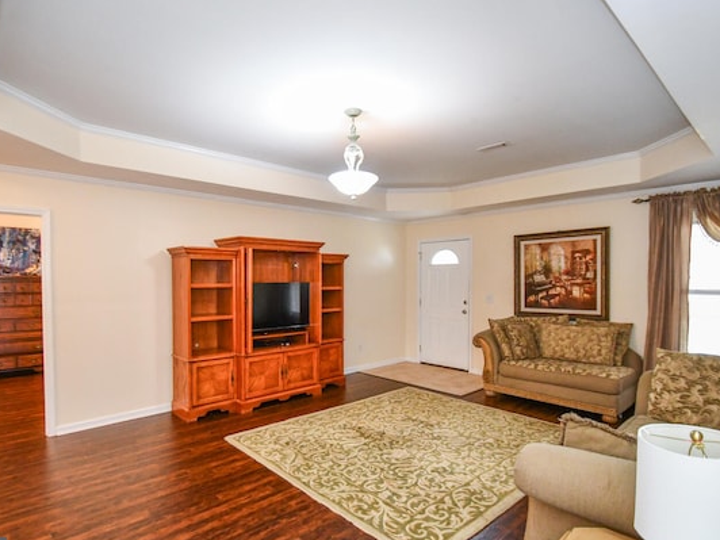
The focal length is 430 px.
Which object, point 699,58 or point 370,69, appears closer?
point 699,58

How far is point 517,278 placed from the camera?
5.97m

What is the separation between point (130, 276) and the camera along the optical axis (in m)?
4.44

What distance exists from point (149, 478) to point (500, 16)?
12.2 ft

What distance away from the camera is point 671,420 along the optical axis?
117 inches

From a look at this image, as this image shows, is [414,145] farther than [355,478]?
Yes

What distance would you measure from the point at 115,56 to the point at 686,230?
540cm

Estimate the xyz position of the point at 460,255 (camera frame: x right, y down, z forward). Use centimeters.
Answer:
(158, -23, 670)

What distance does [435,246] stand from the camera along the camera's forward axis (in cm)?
706

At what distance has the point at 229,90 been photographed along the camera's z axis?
2965 mm

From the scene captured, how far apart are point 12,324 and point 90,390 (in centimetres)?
335

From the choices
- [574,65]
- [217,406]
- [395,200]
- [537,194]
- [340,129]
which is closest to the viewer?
[574,65]

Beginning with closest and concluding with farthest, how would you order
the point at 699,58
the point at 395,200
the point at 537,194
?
the point at 699,58 → the point at 537,194 → the point at 395,200

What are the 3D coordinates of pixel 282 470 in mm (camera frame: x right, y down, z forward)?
(-597, 1534, 3222)

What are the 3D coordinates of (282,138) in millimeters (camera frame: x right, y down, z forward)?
(-733, -1230, 3999)

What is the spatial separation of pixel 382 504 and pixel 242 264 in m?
2.96

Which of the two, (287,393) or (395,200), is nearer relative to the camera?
(287,393)

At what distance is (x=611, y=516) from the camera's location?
1.67 m

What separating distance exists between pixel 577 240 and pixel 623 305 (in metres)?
0.94

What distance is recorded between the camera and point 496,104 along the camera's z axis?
3271mm

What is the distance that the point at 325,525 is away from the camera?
253 cm

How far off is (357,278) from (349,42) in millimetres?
4518

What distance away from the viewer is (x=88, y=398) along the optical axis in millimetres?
4151
